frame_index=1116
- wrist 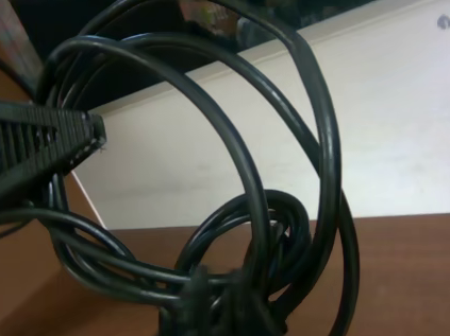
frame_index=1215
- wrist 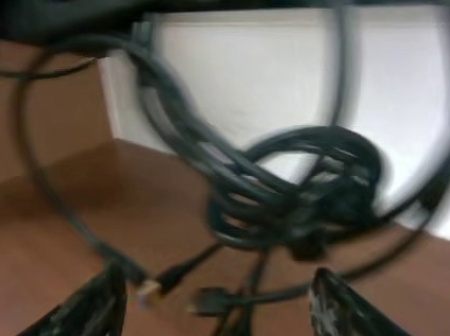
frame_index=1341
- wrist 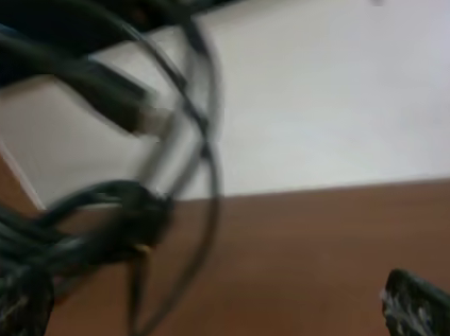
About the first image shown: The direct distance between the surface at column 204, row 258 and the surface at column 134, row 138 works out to 36.2 cm.
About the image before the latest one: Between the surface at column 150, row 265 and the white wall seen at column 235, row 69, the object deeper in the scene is the white wall seen at column 235, row 69.
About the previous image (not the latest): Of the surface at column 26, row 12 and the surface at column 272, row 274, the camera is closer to the surface at column 26, row 12.
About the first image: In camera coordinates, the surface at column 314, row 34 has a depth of 59.6 cm.
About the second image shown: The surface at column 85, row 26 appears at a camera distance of 14.6 cm.
